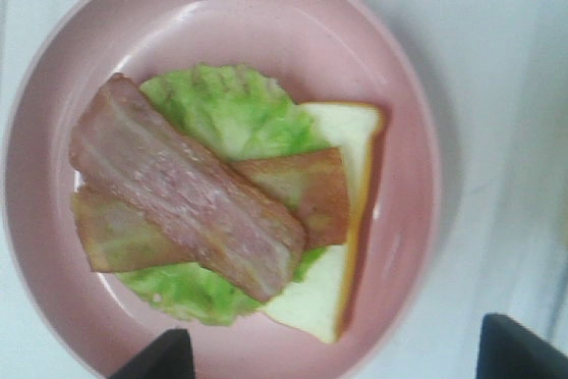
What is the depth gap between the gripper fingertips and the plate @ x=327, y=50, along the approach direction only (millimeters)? 145 mm
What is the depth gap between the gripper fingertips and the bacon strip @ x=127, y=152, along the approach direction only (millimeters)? 124 mm
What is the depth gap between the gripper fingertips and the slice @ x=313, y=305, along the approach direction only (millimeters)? 103 mm
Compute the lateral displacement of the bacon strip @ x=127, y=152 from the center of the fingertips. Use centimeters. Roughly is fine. left 8 cm
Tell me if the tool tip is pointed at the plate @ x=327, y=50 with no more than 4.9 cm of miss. no
